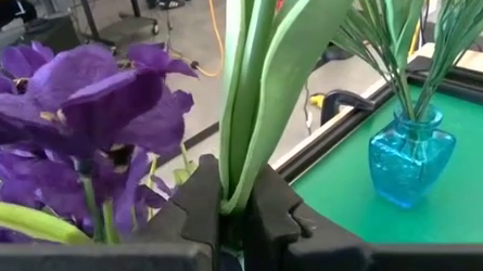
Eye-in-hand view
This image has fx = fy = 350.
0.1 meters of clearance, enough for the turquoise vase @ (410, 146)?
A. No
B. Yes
B
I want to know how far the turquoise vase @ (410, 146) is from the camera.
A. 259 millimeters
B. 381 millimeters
B
